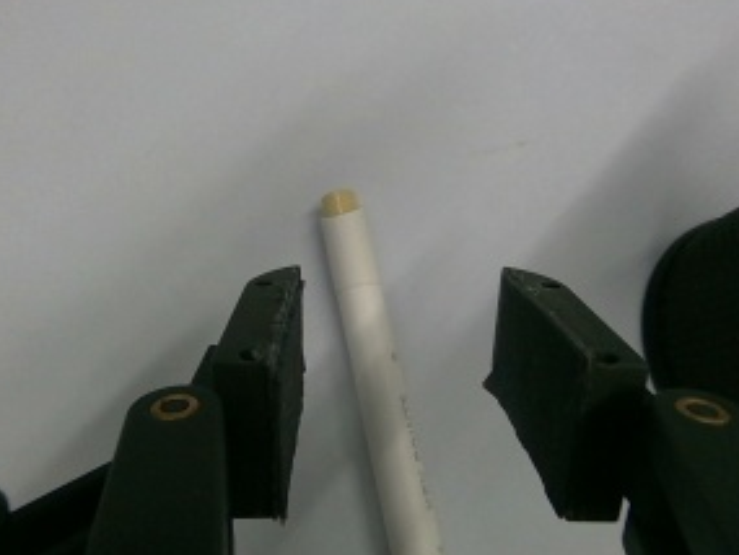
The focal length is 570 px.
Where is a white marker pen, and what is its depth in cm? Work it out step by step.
Pixel: (374, 354)
Endpoints: (357, 395), (403, 385)
Size in pixels = √((403 − 357)² + (395 − 385)²) = 47 px
True size ≈ 1.2 cm
Distance = focal length × true size / size in pixels = 570 × 1.2 / 47 = 14.6 cm
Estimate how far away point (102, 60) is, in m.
0.177
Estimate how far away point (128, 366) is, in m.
0.151
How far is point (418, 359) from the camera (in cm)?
15.9
